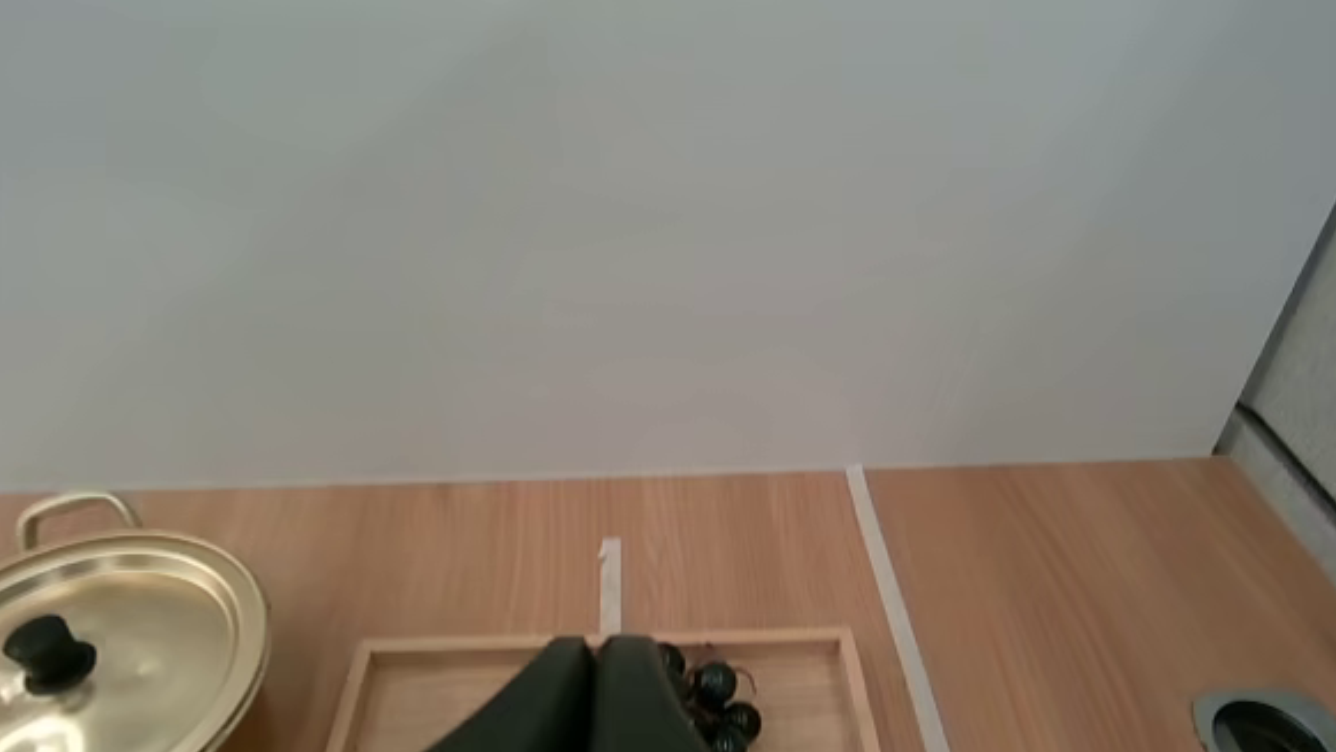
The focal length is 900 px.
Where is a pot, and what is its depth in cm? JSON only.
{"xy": [113, 649], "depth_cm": 43.1}
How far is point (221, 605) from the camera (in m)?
0.452
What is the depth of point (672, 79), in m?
0.448
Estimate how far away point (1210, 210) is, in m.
0.509
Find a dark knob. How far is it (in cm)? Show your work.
Position in the image: (42, 645)
Opposite edges: (31, 619), (71, 686)
Apparent span = √((71 - 31)² + (686 - 619)²) = 78 px
True span ≈ 3.5 cm
Depth = focal length · true span / apparent span = 900 · 3.5 / 78 = 40.4 cm
